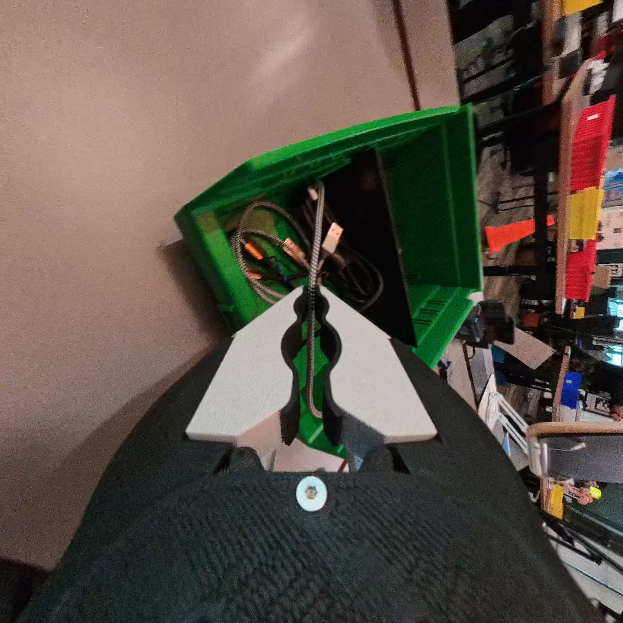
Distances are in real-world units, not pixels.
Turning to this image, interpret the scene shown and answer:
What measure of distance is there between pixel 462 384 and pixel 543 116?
144.5 centimetres

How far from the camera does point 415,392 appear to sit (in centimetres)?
7.4

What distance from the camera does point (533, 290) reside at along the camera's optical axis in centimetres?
426.0

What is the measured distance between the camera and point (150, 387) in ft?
0.605

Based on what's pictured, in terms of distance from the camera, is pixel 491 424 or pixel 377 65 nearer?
pixel 377 65

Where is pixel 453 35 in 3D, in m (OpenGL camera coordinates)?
(0.786, 1.531, -1.450)

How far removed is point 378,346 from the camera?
0.091 metres

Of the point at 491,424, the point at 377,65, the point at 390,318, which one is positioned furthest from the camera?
the point at 491,424

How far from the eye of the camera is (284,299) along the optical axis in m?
0.116

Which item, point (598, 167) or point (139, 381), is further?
point (598, 167)

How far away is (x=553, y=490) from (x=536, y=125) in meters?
4.580

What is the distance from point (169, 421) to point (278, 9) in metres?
0.325

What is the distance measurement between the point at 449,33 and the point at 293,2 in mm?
357

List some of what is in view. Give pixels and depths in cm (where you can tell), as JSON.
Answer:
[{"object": "black divider", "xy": [387, 242], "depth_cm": 23.9}, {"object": "green bin", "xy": [215, 256], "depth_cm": 15.7}, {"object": "braided black-and-white cable", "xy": [310, 354]}]

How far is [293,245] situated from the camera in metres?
0.248

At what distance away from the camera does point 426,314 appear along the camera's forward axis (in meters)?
0.325

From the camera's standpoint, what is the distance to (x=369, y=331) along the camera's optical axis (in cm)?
9.8

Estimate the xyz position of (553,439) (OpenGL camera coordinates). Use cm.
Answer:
(59.5, -31.5, -64.2)
